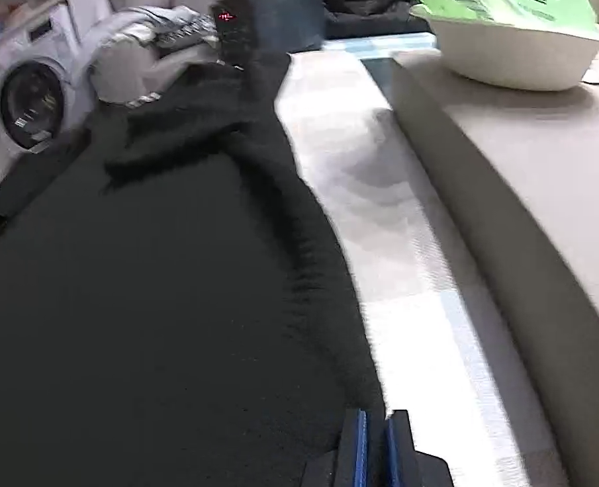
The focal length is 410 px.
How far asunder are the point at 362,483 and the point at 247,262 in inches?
5.85

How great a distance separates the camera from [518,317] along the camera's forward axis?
0.14 metres

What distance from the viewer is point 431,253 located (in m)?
0.20

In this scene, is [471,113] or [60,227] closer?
[471,113]

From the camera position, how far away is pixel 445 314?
167 mm

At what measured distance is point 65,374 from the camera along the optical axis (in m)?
0.18

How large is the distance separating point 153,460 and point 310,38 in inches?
42.61

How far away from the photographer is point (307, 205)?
0.713 ft

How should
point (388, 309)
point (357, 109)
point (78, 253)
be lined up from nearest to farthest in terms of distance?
point (388, 309), point (78, 253), point (357, 109)

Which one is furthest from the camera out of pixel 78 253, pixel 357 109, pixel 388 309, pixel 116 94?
pixel 116 94

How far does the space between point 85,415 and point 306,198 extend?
0.16m

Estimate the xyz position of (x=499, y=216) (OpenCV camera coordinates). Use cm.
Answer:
(8.1, -1.4, 15.5)

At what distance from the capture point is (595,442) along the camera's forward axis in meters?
0.09

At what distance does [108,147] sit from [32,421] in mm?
360

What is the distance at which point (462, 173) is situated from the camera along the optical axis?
19.4 centimetres

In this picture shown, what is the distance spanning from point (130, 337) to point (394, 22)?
1.26 m

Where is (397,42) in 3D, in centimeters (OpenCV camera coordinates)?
(24.5, -58.0, 103.7)

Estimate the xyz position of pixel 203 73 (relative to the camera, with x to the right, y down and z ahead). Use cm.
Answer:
(-14.8, -25.5, 56.4)

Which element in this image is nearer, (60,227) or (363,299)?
(363,299)

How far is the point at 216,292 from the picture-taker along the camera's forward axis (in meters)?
0.20

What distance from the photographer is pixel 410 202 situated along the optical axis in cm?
23.6

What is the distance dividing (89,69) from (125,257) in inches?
71.19

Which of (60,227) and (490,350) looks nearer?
(490,350)
